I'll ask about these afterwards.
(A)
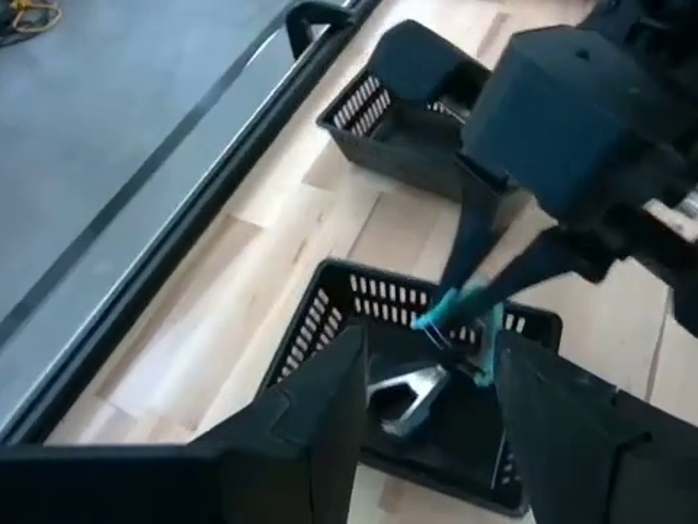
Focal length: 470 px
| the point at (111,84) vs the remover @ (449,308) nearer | The remover @ (449,308) |
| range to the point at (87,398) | 35 centimetres |
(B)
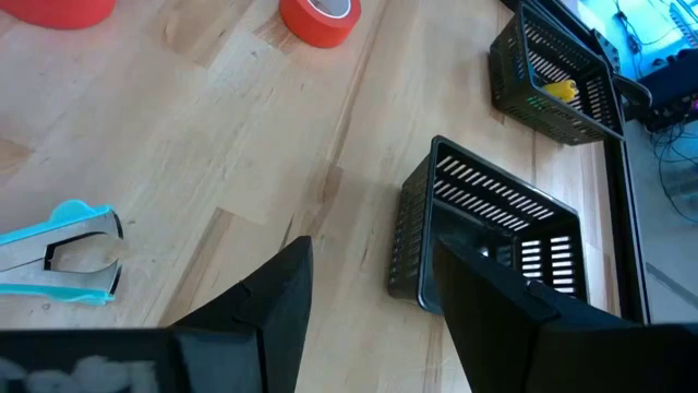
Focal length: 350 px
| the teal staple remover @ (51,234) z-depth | 15 centimetres |
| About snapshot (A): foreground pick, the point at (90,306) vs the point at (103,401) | The point at (103,401) |
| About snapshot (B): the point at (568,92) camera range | 39 centimetres |
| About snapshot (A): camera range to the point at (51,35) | 252 centimetres |
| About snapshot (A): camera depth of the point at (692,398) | 27 centimetres |
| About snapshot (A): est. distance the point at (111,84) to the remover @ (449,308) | 240 centimetres |
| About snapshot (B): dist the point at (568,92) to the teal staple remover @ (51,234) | 46 centimetres |
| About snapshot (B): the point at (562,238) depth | 29 centimetres |
